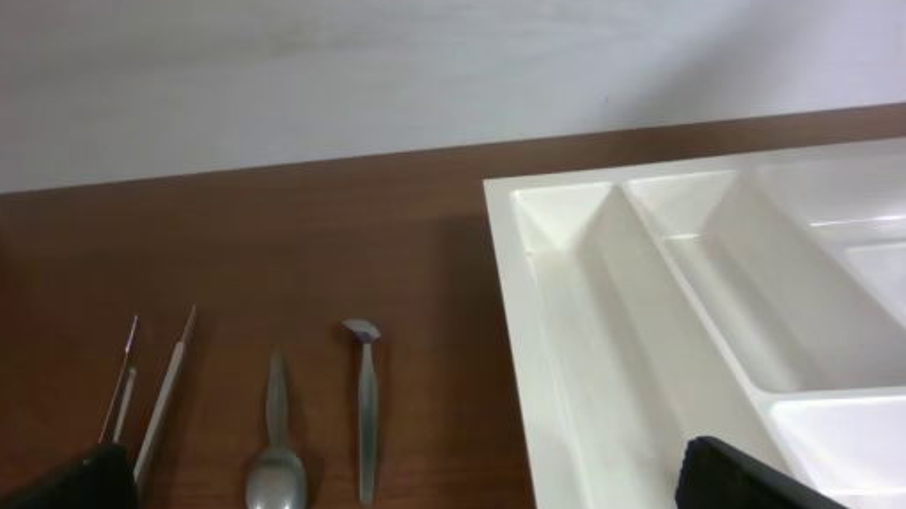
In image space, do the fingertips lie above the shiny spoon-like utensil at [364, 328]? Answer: No.
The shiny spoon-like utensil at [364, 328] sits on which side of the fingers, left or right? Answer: Left.
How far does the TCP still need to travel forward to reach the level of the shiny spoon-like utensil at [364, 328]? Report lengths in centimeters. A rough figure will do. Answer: ~24 cm.
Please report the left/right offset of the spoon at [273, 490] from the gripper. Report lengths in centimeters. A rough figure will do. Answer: Left by 6 cm.
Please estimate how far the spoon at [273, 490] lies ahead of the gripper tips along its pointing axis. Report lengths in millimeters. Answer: ~119 mm.
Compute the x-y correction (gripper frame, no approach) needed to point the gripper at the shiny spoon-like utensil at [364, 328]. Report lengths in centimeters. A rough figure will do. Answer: Left by 3 cm, down by 13 cm.
